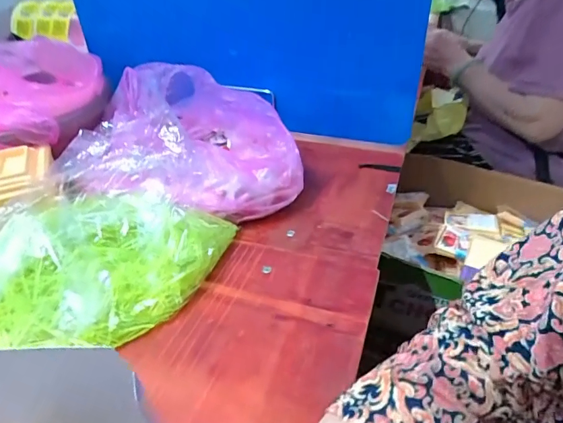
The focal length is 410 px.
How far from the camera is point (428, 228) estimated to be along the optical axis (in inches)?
31.11

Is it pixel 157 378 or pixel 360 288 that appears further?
pixel 360 288

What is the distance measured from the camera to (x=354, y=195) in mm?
568

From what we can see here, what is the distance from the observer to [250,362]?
36.3 centimetres

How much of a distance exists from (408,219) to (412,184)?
0.380 feet

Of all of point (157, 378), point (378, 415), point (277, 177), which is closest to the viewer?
point (378, 415)

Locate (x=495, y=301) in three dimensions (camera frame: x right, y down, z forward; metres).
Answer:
(0.130, 0.054, 0.247)

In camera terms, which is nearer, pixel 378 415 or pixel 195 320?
pixel 378 415

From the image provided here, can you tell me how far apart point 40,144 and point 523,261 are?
55.6 cm

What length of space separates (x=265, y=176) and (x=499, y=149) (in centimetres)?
69.3

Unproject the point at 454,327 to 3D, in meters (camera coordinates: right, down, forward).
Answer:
(0.105, 0.070, 0.246)

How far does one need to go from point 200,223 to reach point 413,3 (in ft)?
1.148

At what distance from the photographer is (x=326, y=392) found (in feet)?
1.117

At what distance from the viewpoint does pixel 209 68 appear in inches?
28.38

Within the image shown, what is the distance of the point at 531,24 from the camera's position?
77.8 centimetres

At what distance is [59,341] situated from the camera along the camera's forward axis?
0.374 m

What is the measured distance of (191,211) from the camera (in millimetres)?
478

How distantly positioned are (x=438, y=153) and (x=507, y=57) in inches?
9.45

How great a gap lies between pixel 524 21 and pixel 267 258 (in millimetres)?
718

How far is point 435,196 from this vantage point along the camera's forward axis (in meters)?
0.942

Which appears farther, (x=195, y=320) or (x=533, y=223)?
(x=533, y=223)

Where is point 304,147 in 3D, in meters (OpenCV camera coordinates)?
(0.039, -0.108, 0.686)

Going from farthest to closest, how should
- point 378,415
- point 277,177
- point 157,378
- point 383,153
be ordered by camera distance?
point 383,153 → point 277,177 → point 157,378 → point 378,415
